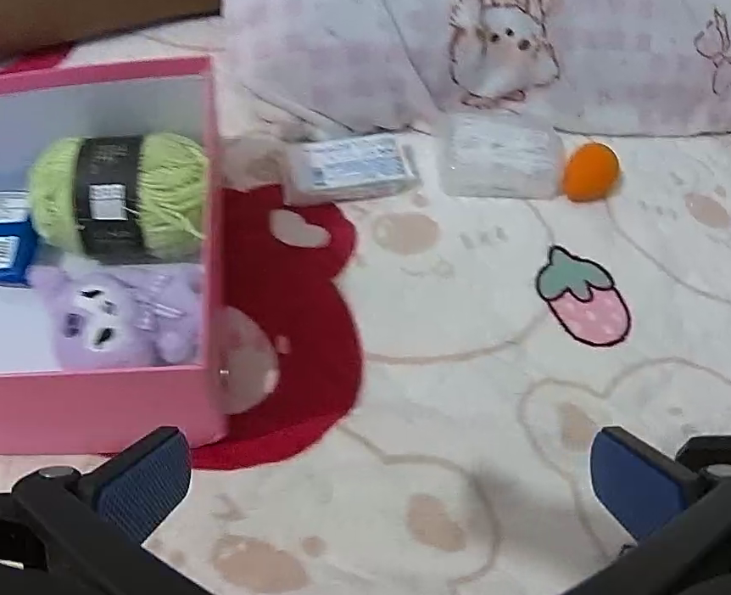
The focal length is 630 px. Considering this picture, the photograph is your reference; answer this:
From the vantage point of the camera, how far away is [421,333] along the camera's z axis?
0.399 m

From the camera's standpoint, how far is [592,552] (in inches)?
12.77

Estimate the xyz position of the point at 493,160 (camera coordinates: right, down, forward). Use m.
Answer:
(0.093, -0.099, 0.445)

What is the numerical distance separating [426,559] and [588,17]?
1.336 ft

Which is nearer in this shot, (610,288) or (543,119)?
(610,288)

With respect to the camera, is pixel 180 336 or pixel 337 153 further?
pixel 337 153

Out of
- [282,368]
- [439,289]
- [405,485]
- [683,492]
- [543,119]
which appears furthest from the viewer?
[543,119]

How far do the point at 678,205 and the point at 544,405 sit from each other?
22.9cm

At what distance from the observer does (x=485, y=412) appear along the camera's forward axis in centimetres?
37.0

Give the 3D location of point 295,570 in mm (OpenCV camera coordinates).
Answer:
(-38, 144, 312)

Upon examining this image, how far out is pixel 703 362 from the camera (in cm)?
40.3

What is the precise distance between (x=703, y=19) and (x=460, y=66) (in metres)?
0.224

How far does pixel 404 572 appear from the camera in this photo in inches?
12.48

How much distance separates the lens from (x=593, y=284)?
43.0cm

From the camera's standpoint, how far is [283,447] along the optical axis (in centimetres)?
34.5

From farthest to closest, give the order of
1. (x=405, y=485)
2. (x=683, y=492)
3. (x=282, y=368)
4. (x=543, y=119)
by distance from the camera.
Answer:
(x=543, y=119) > (x=282, y=368) > (x=405, y=485) > (x=683, y=492)

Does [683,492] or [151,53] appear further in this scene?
[151,53]

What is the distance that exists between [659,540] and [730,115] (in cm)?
56.0

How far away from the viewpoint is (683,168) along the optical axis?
0.496m

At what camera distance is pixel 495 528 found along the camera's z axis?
33.3 cm

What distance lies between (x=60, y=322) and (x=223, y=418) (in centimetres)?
11.2

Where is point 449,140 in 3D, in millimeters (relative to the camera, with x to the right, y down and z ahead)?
(61, -115, 451)

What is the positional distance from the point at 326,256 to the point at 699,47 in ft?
1.178
